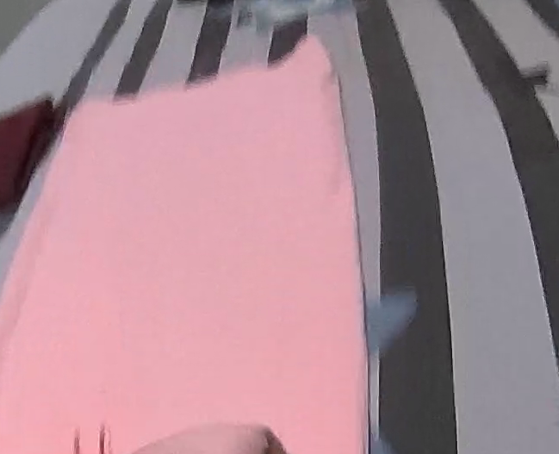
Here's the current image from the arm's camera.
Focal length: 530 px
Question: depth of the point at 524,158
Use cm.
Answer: The point at 524,158 sits about 36.1 cm away.

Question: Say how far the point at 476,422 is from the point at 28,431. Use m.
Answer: Close to 0.270 m.

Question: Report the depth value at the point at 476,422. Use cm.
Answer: 24.2 cm, roughly.

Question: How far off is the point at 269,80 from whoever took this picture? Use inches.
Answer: That's 20.0 in.

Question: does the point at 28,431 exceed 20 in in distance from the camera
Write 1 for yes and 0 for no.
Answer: 0

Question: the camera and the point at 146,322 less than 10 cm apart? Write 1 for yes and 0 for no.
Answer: 0

